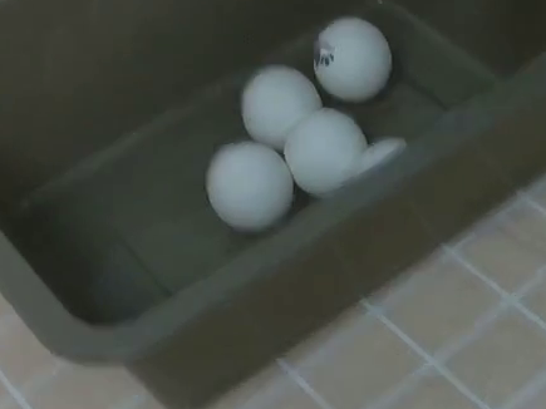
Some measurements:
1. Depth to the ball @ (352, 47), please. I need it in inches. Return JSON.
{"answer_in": 22}
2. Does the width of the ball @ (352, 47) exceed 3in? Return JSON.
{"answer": false}
